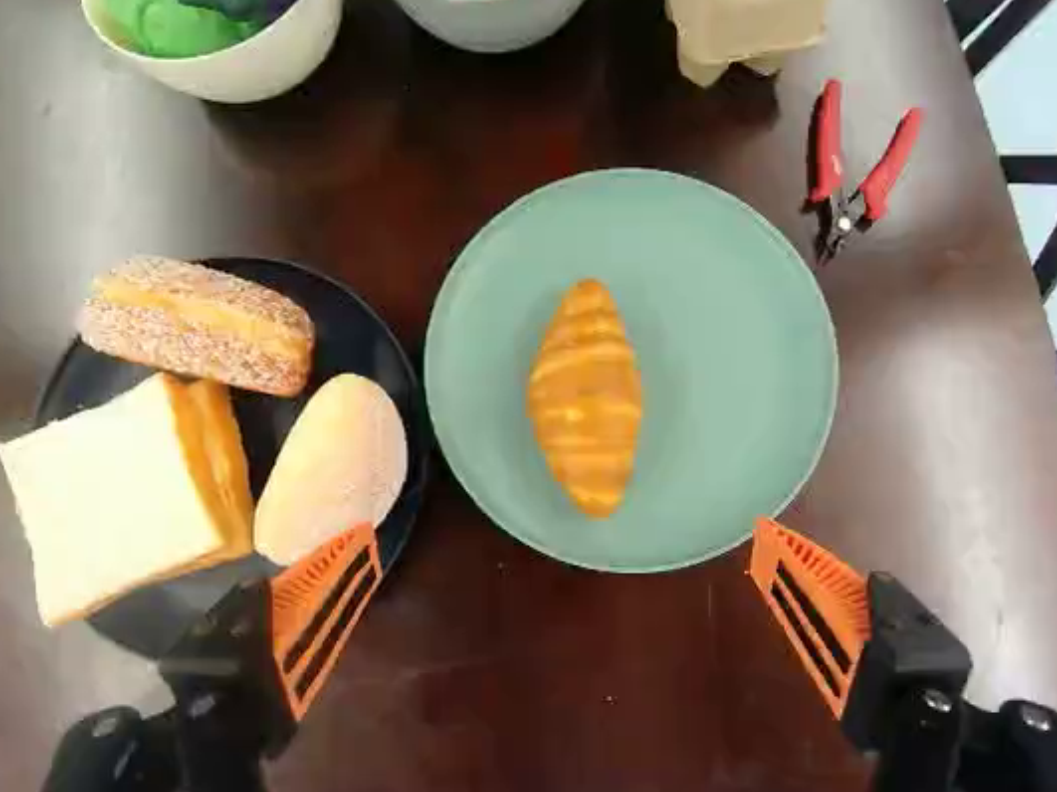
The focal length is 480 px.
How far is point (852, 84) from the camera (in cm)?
33.8
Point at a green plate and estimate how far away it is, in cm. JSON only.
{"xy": [719, 303], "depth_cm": 31.4}
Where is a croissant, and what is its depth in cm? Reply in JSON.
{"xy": [582, 383], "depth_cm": 26.7}
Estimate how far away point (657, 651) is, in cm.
29.5
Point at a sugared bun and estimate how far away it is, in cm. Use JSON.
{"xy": [339, 468], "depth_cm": 25.6}
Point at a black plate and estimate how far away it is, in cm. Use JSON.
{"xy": [150, 617], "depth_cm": 28.8}
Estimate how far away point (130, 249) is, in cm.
32.8
